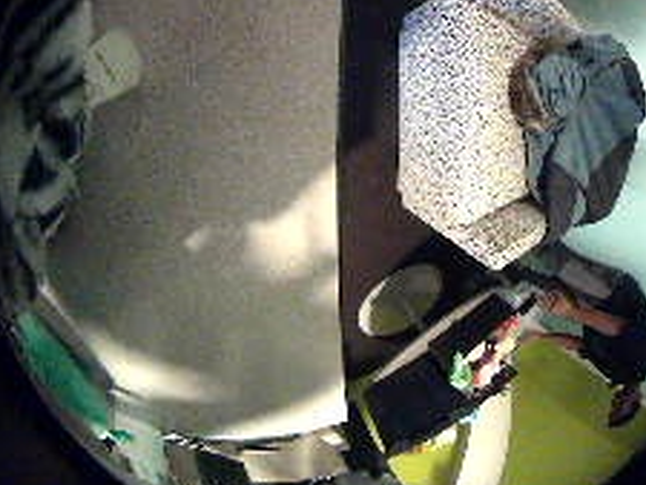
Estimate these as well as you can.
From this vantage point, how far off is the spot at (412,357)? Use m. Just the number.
0.811

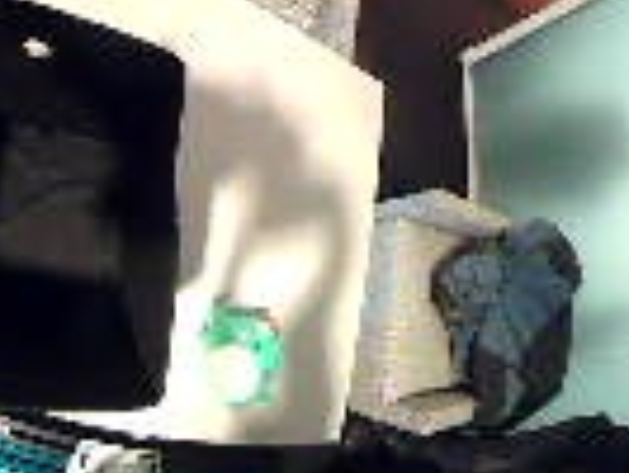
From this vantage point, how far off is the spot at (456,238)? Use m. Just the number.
1.466

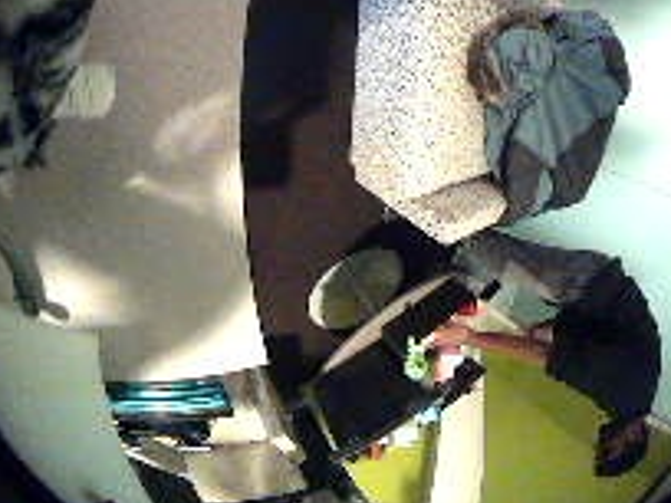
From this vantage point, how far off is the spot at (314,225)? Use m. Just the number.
1.135

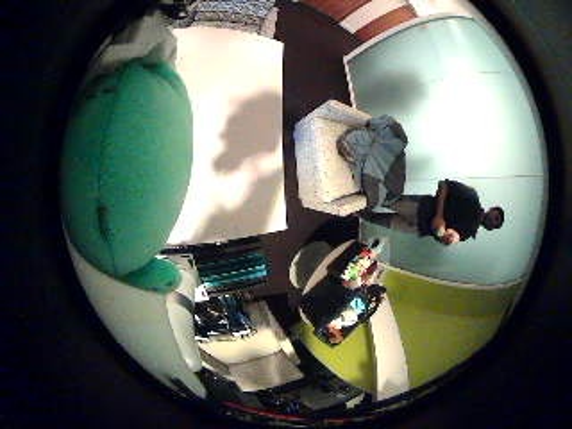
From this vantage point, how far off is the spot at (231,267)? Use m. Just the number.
0.365

